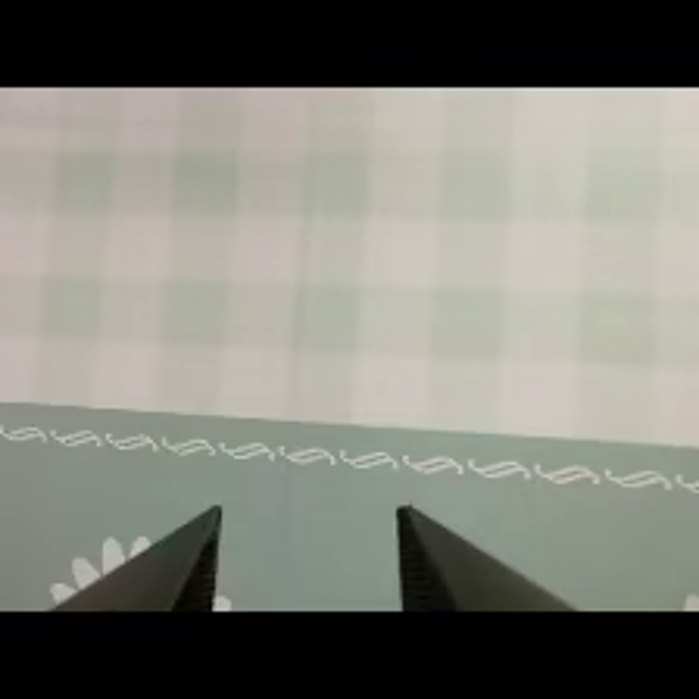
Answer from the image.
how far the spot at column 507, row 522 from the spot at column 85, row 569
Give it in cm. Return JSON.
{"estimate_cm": 24.1}

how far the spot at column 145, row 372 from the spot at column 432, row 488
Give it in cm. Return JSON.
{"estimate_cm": 18.1}

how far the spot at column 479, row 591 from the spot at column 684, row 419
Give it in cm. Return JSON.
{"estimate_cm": 28.7}

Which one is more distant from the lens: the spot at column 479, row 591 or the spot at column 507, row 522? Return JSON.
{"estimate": "spot at column 507, row 522"}

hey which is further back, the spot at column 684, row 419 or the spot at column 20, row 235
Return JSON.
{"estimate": "spot at column 20, row 235"}

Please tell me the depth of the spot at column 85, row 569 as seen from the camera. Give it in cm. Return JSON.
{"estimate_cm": 41.8}

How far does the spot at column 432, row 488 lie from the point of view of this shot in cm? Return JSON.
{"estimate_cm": 39.0}

